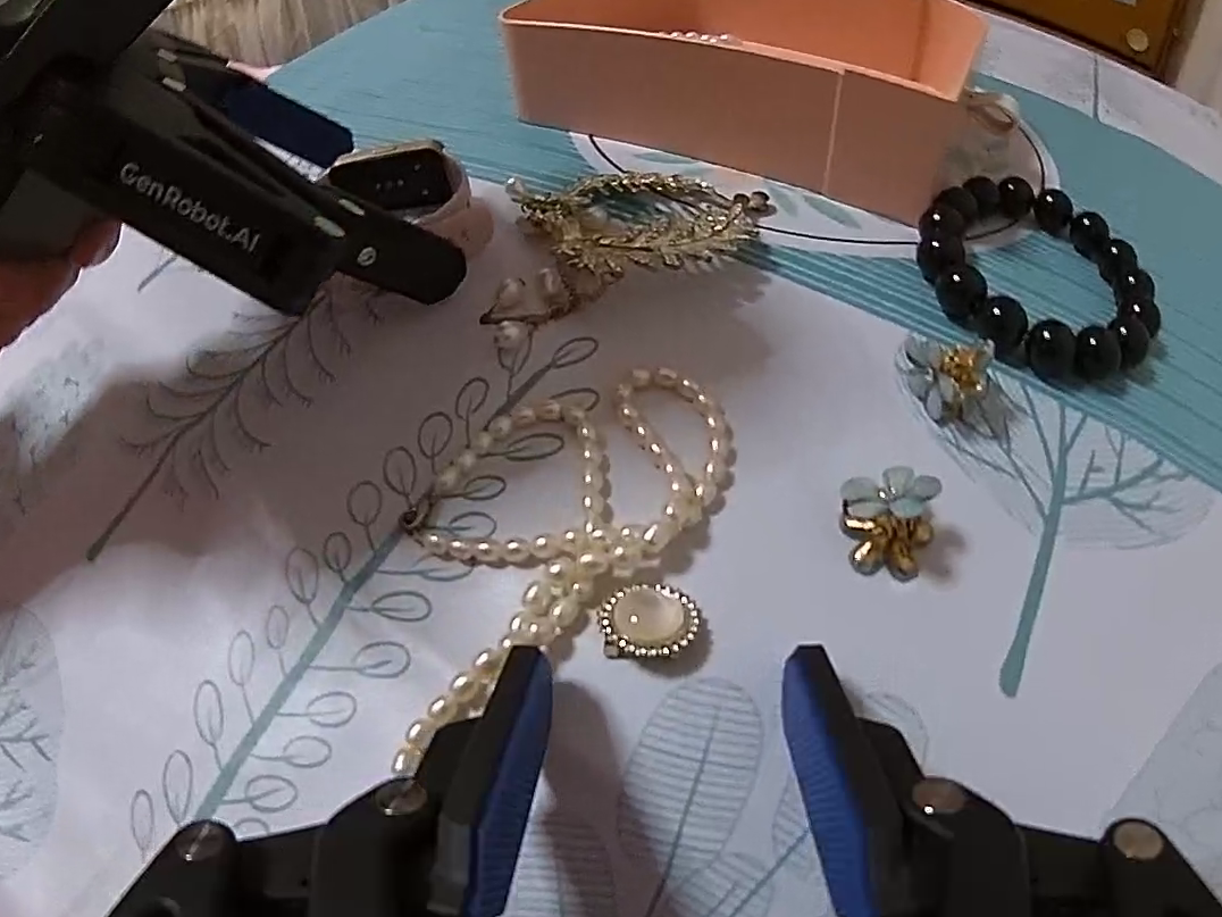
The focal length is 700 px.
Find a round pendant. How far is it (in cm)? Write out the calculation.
Location: (647, 620)
Edge pixels: (597, 621), (701, 621)
Size in the image = 701 - 597 = 104 px
Actual size ≈ 2.0 cm
Depth = focal length * actual size / size in the image = 700 * 2.0 / 104 = 13.5 cm
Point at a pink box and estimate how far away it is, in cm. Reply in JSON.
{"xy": [823, 82], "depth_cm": 18.4}
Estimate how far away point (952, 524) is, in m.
0.148
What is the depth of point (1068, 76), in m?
0.308
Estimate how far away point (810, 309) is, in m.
0.186
